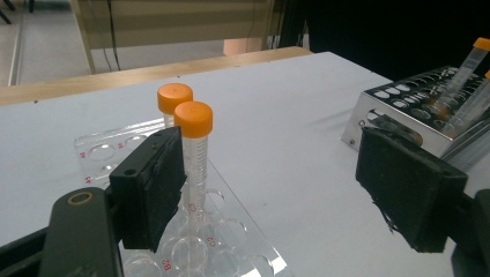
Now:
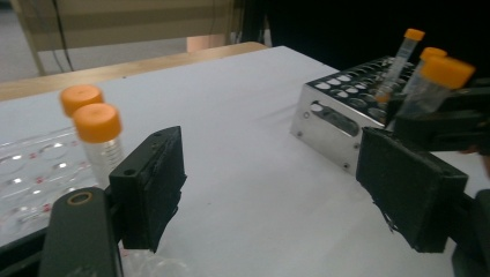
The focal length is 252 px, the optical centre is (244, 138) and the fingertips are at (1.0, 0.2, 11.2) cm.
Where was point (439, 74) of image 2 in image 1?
out of view
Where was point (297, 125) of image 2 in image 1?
[350, 133]
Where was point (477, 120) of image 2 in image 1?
out of view
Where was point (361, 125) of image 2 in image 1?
[424, 136]
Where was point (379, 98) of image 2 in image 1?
[443, 110]
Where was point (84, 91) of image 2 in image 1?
[177, 89]
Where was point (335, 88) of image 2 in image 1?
[395, 97]
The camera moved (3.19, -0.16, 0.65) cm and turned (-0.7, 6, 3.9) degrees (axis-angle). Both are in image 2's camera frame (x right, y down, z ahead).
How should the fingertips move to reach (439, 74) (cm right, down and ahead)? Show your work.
In image 1: out of view, so can't triangulate
Depth ~ 13.2 cm
Right of the camera ~ 10.4 cm
Down from the camera ~ -3.4 cm
From the fingertips = (right, down, depth) - fingertips = (10.4, -3.4, 13.2) - (1.0, 0.2, 11.2) = (9.4, -3.6, 2.0) cm
Would the fingertips close on that exact spot? no
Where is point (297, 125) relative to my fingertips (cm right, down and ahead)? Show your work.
In image 1: (350, 133)
Lens distortion: small
Without the rotation = (350, 133) rotated by (0.7, -6, -3.9) degrees = (320, 124)
Shift in x = 320 - 297 = 23 px
Pixels from centre = 320 - 244 = 76 px
Depth = (focal length * move right - pixels from centre * move ahead) / shift = (252 * 3.19 - 76 * 0.65) / 23 = (803.88 - 49.4) / 23 = 754.48 / 23 = 32.8 cm
Right of the camera = (x - centre x) * depth / focal length = (297 - 244) * 32.8 / 252 = 6.9 cm
Down from the camera = (y - centre y) * depth / focal length = (125 - 138) * 32.8 / 252 = -1.7 cm
From the fingertips = (right, down, depth) - fingertips = (6.9, -1.7, 32.8) - (1.0, 0.2, 11.2) = (5.9, -1.9, 21.6) cm
Would the fingertips close on that exact spot? no
